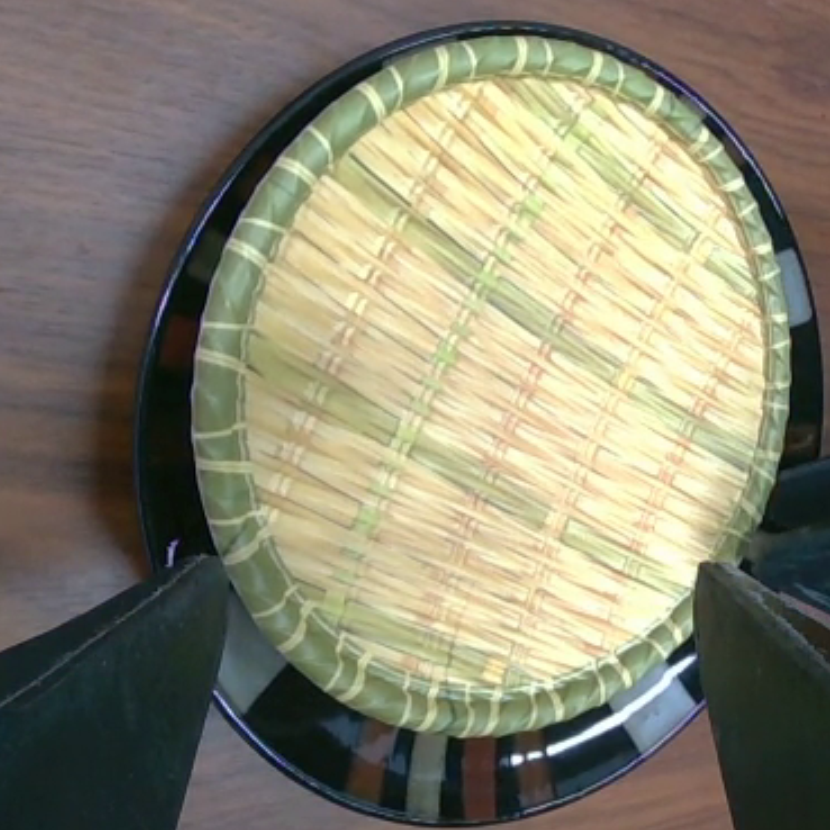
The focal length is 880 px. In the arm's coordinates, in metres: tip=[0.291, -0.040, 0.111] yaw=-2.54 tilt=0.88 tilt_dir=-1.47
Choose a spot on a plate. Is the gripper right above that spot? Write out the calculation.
Plate: at (406, 774)
Going straight down, the gripper lands at: (325, 511)
Error right in the picture ≈ 0.026 m
Error up in the picture ≈ -0.077 m
Picture right, in the arm's axes = (cos(yaw), sin(yaw)) = (cos(-2.54), sin(-2.54)) = (-0.824, -0.566)
Picture up, in the arm's axes = (-sin(yaw), cos(yaw)) = (0.566, -0.824)
Move = error right × picture right + error up × picture up = 0.026 × (-0.824, -0.566) + (-0.077) × (0.566, -0.824) = (-0.065, 0.049) m
Goal = tip + move = (0.291, -0.040) + (-0.065, 0.049) = (0.226, 0.009) m
Length of the move = √((-0.065)² + 0.049²) = 0.081 m
Lined up (within 0.02 m)? 0.081 ≥ 0.02, so no
